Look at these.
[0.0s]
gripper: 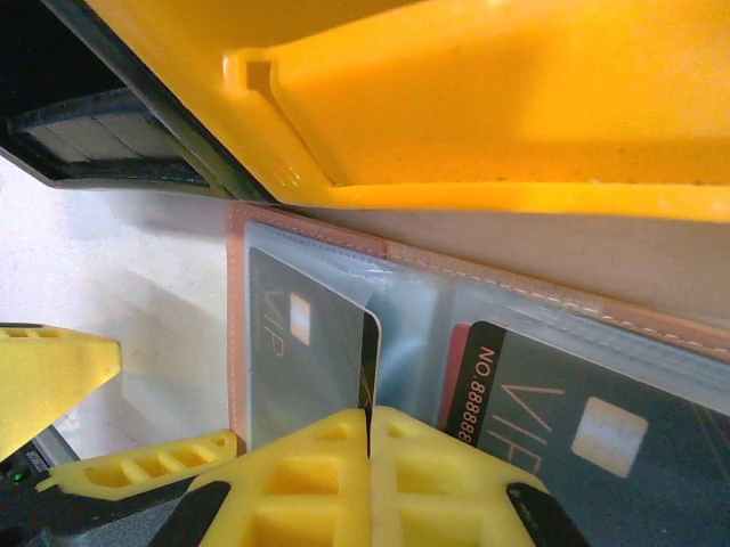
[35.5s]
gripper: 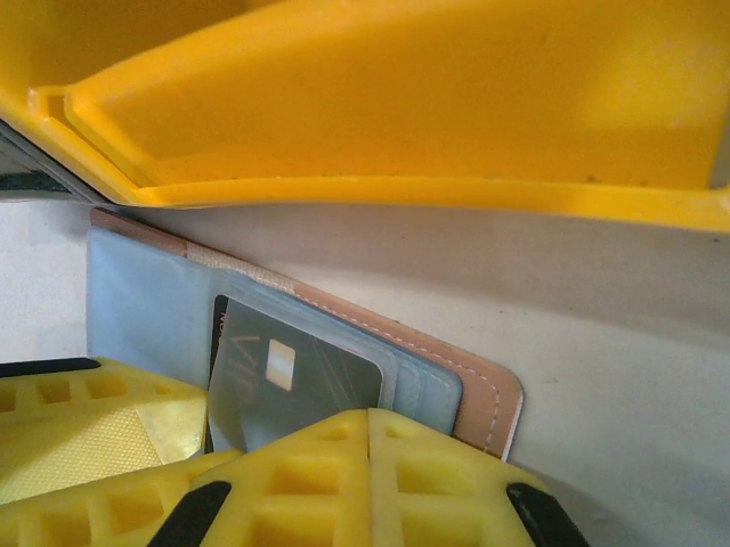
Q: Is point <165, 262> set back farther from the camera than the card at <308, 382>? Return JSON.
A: {"estimate": true}
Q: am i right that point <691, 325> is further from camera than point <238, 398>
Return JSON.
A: {"estimate": false}
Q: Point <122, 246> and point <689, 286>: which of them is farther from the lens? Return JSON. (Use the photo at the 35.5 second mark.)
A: {"estimate": "point <122, 246>"}
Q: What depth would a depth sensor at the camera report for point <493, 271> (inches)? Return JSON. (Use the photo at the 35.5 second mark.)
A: {"estimate_in": 3.2}
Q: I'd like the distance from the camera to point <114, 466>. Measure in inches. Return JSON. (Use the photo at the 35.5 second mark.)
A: {"estimate_in": 4.8}
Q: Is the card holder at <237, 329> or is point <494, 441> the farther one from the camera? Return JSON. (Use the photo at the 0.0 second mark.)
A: {"estimate": "card holder at <237, 329>"}
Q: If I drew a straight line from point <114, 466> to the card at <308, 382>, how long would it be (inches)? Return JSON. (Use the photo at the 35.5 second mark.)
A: {"estimate_in": 2.5}
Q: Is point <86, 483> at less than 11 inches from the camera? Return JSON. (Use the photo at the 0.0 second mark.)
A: {"estimate": true}
